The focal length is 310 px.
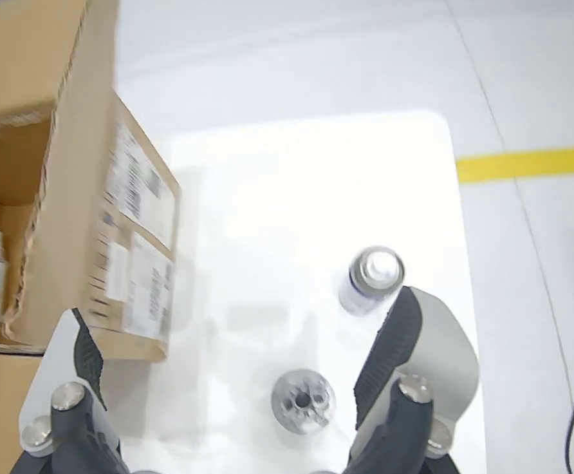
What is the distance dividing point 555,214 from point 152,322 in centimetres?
119.4

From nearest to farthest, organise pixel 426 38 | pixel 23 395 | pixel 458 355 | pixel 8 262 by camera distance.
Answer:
pixel 458 355
pixel 23 395
pixel 8 262
pixel 426 38

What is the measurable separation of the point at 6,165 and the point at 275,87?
1085 mm

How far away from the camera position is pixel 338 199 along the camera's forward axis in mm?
393

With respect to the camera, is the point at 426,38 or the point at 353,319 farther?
the point at 426,38

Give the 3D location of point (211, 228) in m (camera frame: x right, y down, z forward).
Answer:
(-0.099, -0.008, 0.392)

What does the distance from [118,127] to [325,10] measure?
1.455m

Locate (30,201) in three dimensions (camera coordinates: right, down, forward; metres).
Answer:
(-0.381, -0.054, 0.420)

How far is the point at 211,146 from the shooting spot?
43.8 cm

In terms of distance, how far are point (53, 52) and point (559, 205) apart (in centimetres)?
128.7

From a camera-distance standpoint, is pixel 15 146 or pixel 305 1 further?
pixel 305 1

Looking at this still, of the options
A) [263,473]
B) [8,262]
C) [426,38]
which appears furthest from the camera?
[426,38]

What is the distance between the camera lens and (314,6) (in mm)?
1413

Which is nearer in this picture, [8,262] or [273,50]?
[8,262]

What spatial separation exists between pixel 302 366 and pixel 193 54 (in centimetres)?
148.1

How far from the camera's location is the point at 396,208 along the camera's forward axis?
38.5 centimetres

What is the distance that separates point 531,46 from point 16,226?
66.94 inches

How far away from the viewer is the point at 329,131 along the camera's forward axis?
0.430 meters

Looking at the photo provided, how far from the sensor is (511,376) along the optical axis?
82.4cm

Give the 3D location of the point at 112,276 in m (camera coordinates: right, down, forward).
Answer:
(-0.146, 0.034, 0.242)

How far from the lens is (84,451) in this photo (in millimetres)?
57

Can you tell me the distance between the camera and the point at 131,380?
13.02 inches

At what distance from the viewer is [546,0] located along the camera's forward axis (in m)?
1.338
